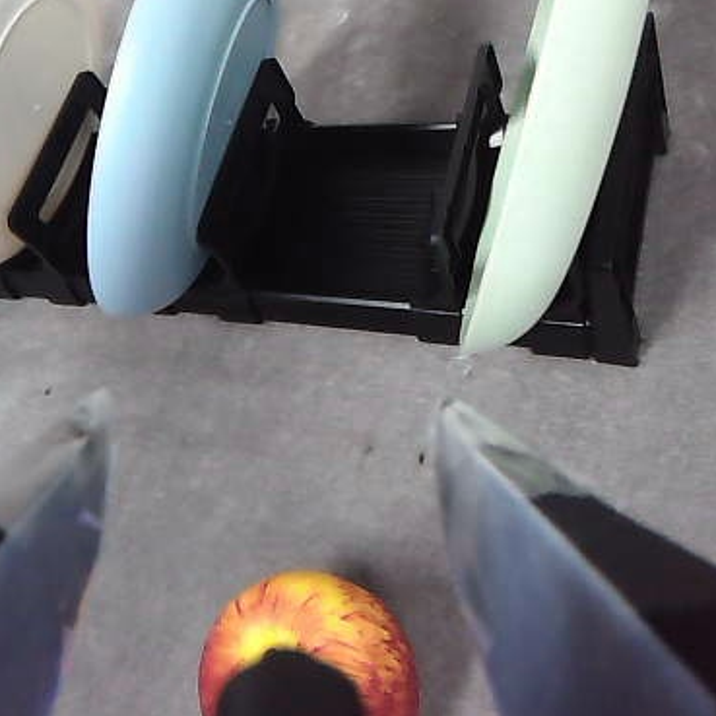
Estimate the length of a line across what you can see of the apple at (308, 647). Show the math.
Actual size ≈ 7.1 cm
Endpoints: (204, 647), (410, 647)
Size in pixels = 410 - 204 = 206 px
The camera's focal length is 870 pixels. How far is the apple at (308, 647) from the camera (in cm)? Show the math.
Depth = focal length × actual size / size in pixels = 870 × 7.1 / 206 = 30.0 cm
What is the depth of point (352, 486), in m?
0.38
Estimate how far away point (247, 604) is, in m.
0.31
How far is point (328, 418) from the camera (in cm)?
39.8
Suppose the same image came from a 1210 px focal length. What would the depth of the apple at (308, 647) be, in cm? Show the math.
Depth = focal length × actual size / size in pixels = 1210 × 7.1 / 206 = 41.7 cm
